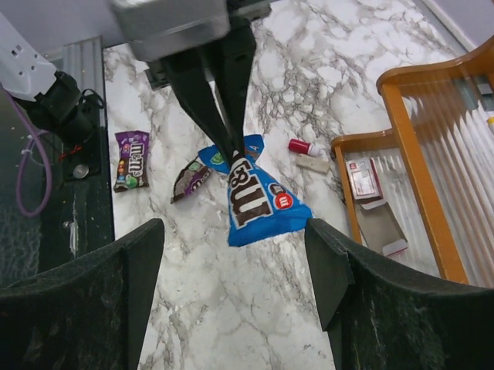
Tell me the along-axis distance from the gripper's tips to the blue packet located at <265, 211>.
=> 4.0 centimeters
Tell me the gap between the fingertips and the pink marker.
=> 38.3 centimeters
The blue packet located at <265, 211>, relative to the gripper: left side or right side?
=> right
